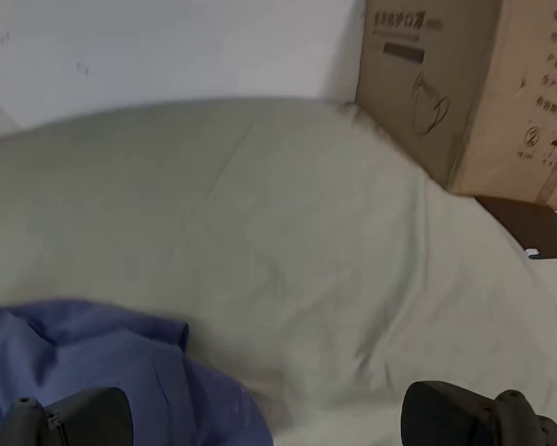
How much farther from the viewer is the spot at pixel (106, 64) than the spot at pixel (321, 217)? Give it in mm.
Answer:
400
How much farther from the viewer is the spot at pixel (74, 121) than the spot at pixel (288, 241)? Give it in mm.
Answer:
437
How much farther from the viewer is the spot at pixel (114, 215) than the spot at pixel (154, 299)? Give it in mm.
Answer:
102
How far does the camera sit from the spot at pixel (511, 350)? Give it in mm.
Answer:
212
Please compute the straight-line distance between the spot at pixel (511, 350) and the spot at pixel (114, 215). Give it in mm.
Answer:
498
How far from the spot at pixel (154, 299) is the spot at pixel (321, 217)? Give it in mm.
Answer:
221
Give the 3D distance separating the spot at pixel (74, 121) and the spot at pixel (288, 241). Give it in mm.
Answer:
878
